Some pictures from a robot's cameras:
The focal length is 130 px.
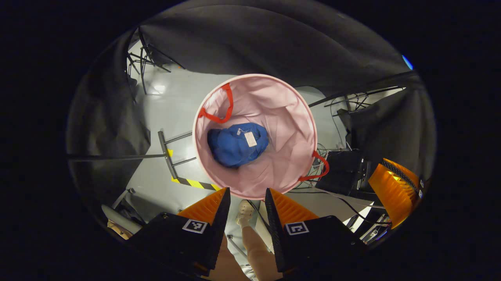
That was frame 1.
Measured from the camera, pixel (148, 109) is 60.5 centimeters away.
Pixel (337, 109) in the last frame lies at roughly 91.2 centimeters from the camera.
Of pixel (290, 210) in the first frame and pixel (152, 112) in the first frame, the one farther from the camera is pixel (152, 112) in the first frame.
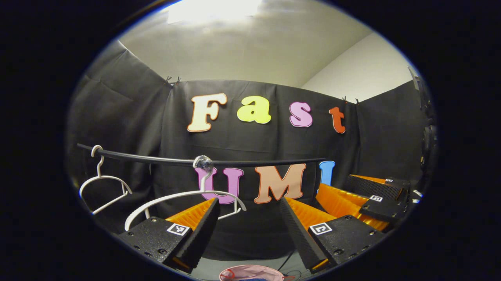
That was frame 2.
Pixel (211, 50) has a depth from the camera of 130.5 centimeters.
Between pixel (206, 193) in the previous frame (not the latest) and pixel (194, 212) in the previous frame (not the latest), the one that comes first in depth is pixel (194, 212) in the previous frame (not the latest).
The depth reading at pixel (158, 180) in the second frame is 52.1 centimeters.
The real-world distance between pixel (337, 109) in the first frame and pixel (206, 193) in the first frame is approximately 129.5 centimeters.
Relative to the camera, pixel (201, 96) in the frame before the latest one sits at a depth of 67.6 centimeters.
